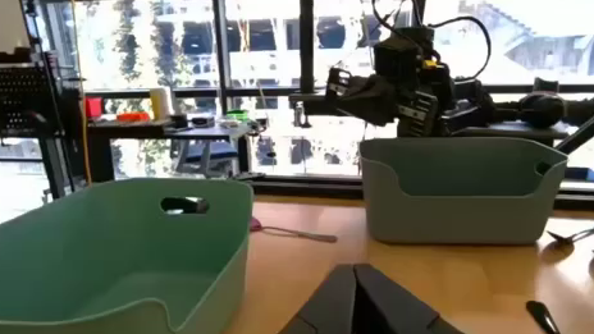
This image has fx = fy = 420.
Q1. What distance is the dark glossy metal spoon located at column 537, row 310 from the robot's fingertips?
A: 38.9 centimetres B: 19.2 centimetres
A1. A

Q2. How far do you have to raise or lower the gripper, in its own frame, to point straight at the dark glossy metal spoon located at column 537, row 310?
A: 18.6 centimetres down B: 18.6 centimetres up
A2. A

